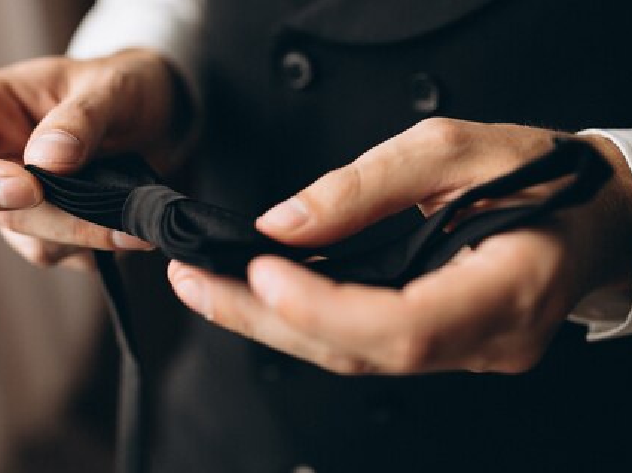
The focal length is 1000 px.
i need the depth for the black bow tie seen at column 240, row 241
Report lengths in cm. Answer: 33.5 cm
